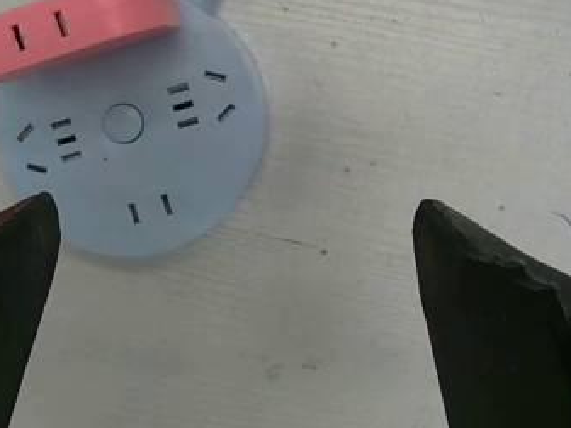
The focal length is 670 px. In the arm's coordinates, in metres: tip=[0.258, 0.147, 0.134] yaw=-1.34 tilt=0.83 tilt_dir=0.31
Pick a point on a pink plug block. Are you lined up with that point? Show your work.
Pink plug block: at (85, 21)
Where the gripper would land if lowered straight down: (271, 165)
Error right in the picture ≈ -0.046 m
Error up in the picture ≈ 0.047 m
Picture right, in the arm's axes = (cos(yaw), sin(yaw)) = (cos(-1.34), sin(-1.34)) = (0.229, -0.973)
Picture up, in the arm's axes = (-sin(yaw), cos(yaw)) = (0.973, 0.229)
Move = error right * picture right + error up * picture up = -0.046 * (0.229, -0.973) + 0.047 * (0.973, 0.229) = (0.035, 0.056) m
New position = tip + move = (0.258, 0.147) + (0.035, 0.056) = (0.293, 0.203) m
Length of the move = sqrt(0.035^2 + 0.056^2) = 0.066 m
Lined up (within 0.02 m)? 0.066 >= 0.02, so no
